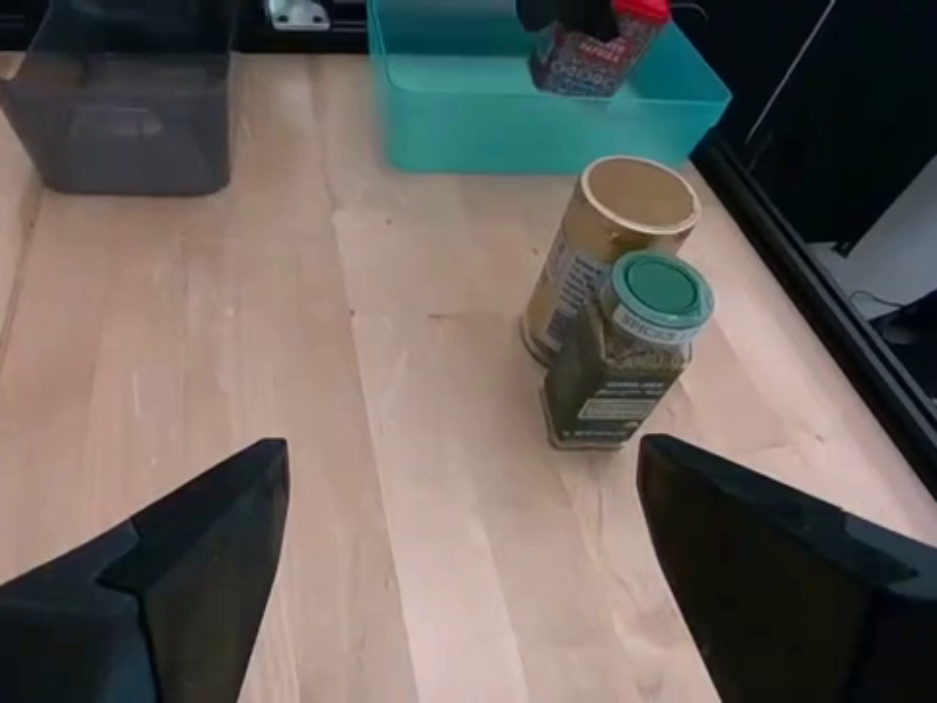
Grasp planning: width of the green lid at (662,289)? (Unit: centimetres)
about 4.2 cm

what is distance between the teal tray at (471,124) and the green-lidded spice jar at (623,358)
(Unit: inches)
about 9.3 in

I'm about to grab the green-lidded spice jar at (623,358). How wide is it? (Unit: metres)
about 0.051 m

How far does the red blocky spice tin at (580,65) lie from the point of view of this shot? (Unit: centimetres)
about 43.2 cm

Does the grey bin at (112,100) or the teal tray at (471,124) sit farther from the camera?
the teal tray

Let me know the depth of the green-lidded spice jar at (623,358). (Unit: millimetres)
about 273 mm

